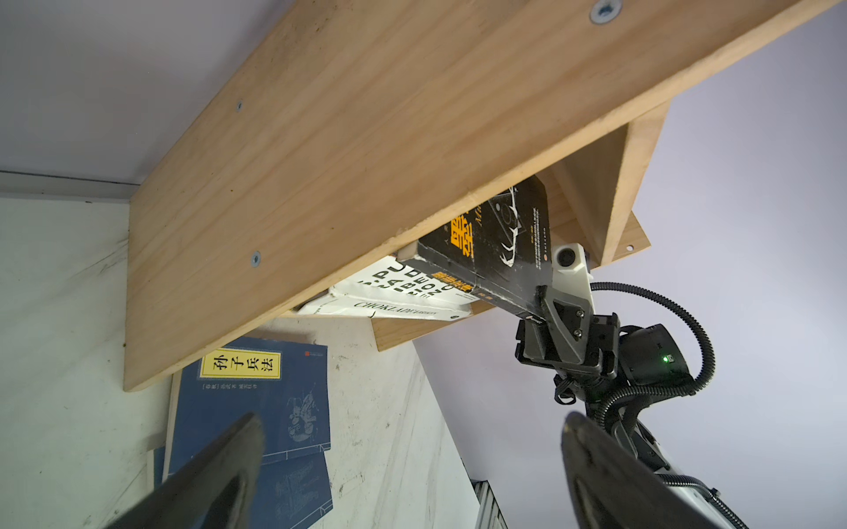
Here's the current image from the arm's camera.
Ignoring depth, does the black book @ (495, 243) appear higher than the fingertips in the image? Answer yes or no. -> yes
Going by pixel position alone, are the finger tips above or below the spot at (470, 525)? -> above
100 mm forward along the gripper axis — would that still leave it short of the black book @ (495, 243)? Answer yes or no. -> yes
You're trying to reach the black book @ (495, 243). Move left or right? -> right
